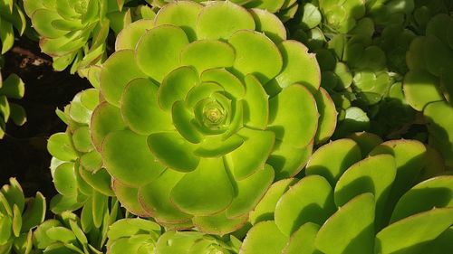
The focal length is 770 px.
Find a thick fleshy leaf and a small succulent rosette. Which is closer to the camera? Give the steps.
Thick fleshy leaf: pixel (368, 182), depth ≈ 52.5 cm
Small succulent rosette: pixel (78, 160), depth ≈ 66.6 cm
Compare the depths: 52.5 < 66.6
Closer to the camera: thick fleshy leaf
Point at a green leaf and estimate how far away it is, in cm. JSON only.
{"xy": [130, 158], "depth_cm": 56.5}
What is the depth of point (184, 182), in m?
0.574
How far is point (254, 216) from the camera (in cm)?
55.4
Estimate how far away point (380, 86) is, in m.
0.702
